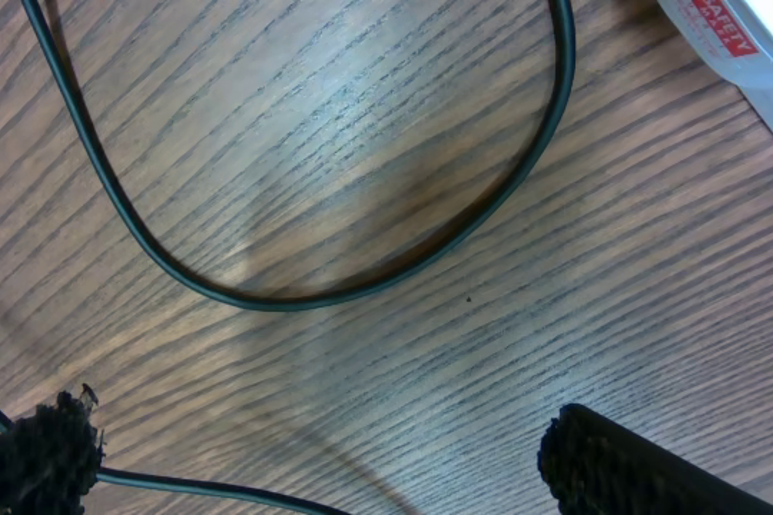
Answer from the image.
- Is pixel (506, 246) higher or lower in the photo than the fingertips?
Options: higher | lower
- higher
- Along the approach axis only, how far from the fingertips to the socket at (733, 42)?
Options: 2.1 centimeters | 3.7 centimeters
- 3.7 centimeters
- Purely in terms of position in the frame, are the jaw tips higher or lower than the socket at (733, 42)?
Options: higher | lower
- lower
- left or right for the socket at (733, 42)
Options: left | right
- right
